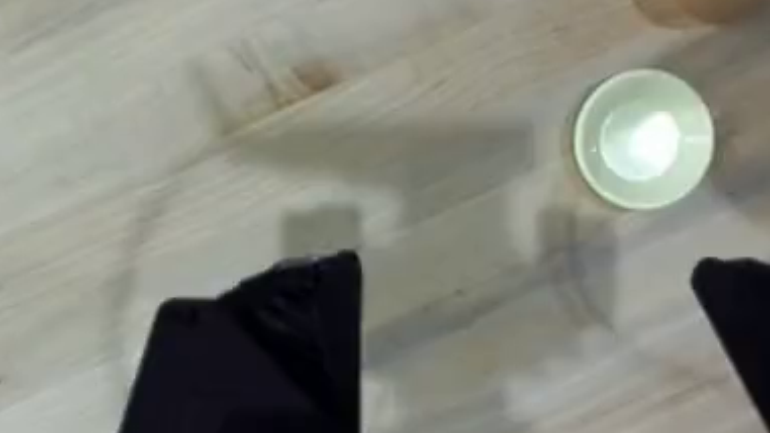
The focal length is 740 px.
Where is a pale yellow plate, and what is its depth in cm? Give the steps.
Location: (641, 128)
Edge pixels: (572, 139), (714, 139)
Apparent size = 714 − 572 = 142 px
True size ≈ 8.0 cm
Distance = focal length × true size ÷ apparent size = 740 × 8.0 ÷ 142 = 41.7 cm
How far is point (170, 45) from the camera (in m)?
0.418
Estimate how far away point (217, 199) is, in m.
0.422
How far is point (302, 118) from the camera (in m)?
0.422
